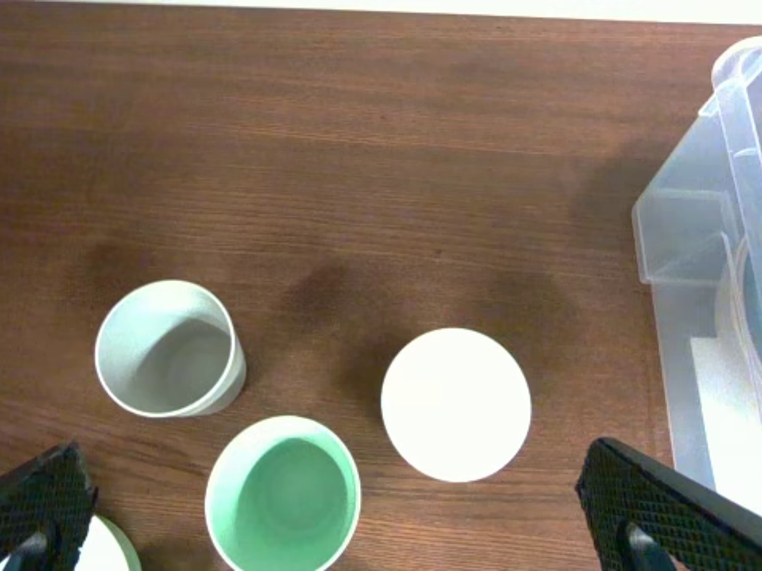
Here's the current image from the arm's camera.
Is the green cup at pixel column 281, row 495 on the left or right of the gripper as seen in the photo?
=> That's left.
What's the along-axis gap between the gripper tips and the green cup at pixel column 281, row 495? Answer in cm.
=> Still 16.6 cm.
